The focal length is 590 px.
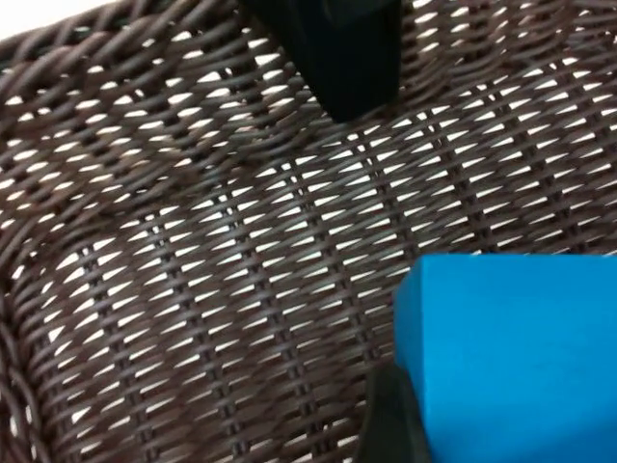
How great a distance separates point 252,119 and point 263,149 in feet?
0.053

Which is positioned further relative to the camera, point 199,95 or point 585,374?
point 199,95

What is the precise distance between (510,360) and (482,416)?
0.011 m

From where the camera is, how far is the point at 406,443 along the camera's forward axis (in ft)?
0.276

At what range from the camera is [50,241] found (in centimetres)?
22.9

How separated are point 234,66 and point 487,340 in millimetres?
142

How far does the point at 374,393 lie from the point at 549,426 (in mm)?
30

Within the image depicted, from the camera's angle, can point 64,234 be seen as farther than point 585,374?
Yes

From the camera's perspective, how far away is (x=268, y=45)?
20.6 centimetres

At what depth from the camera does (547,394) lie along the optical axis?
0.101 m

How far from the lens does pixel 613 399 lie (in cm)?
10.0

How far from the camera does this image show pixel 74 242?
23.2 cm

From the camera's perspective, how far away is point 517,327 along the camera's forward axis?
10.5cm

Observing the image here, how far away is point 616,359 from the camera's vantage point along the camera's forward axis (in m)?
0.102

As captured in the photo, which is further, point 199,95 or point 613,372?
point 199,95

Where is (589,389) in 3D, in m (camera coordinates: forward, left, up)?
(0.101, -0.048, -0.024)

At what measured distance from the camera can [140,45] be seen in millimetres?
189

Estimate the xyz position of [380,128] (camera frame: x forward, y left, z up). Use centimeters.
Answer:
(25.0, -3.1, 5.1)

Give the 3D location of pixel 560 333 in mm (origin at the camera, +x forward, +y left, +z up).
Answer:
(104, -44, -15)

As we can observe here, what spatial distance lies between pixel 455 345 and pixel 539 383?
0.049 ft
